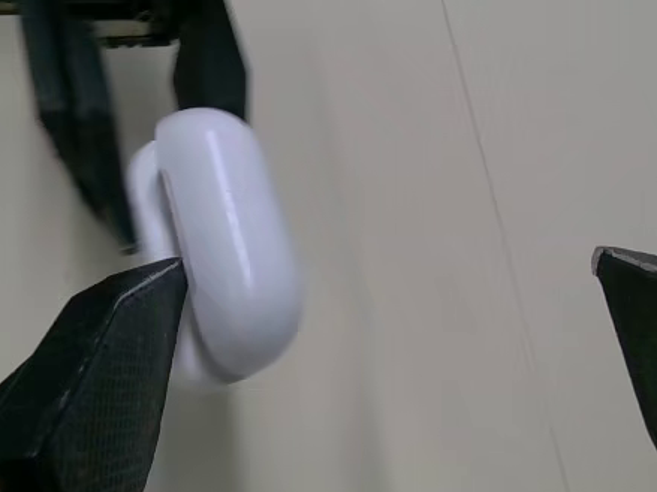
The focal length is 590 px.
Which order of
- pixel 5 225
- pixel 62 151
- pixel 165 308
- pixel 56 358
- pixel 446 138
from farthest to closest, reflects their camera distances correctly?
pixel 446 138 → pixel 5 225 → pixel 62 151 → pixel 165 308 → pixel 56 358

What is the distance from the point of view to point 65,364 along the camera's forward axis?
6.6 cm

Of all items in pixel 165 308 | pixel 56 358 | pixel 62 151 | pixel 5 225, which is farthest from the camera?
pixel 5 225

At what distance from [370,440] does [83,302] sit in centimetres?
19.3

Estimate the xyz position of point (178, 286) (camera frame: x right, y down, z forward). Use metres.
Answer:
(-0.023, 0.006, 0.090)

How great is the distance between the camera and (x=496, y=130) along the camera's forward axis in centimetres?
35.2

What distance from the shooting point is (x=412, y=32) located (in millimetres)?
350

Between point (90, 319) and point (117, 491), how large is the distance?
0.069ft

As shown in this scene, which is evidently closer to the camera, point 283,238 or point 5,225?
point 283,238

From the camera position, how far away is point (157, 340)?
0.09 meters

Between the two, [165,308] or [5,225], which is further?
[5,225]

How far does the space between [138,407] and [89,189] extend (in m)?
0.06

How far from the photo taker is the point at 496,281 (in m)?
0.31

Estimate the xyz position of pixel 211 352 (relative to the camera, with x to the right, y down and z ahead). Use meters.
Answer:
(-0.019, 0.018, 0.099)

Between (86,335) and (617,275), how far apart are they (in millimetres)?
80

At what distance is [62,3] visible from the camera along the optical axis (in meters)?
0.13

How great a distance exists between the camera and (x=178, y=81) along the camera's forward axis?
0.501 ft

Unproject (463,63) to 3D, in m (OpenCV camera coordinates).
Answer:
(0.085, -0.116, 0.360)

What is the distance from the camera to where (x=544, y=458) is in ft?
0.92

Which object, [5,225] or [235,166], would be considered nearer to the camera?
[235,166]

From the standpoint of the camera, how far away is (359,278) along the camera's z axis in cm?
27.4

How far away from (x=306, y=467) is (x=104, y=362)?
17.8 cm

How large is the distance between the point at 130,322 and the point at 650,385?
0.243 ft
